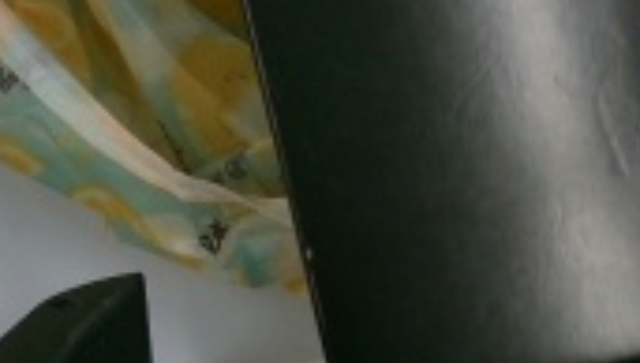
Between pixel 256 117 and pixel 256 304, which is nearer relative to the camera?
pixel 256 117

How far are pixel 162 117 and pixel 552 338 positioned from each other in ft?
0.383

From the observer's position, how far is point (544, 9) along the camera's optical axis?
89 millimetres

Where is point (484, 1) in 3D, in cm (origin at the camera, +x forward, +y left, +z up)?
(9.0, -1.8, 2.0)

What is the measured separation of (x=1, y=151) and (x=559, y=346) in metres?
0.138

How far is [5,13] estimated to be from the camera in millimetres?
185

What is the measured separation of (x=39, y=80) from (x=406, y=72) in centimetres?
11.1

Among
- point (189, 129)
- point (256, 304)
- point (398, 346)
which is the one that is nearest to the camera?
point (398, 346)

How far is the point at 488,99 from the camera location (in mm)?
88

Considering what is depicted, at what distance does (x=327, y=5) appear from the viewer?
92 mm

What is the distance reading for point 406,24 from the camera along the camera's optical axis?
0.091 metres

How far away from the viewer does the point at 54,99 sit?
6.89 inches

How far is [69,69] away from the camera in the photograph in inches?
7.56

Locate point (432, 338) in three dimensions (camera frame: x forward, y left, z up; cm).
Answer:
(8.5, -1.2, -1.7)

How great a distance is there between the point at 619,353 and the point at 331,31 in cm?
4.7

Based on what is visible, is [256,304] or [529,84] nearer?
[529,84]

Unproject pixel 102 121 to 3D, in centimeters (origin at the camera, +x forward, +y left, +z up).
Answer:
(16.9, 4.3, 1.1)

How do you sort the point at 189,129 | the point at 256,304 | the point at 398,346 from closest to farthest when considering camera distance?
the point at 398,346, the point at 189,129, the point at 256,304

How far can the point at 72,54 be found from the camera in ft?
0.656

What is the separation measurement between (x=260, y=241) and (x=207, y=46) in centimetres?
4.5

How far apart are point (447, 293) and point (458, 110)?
0.065 ft

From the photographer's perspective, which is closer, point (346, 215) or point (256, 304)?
point (346, 215)

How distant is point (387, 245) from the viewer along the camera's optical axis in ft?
0.282
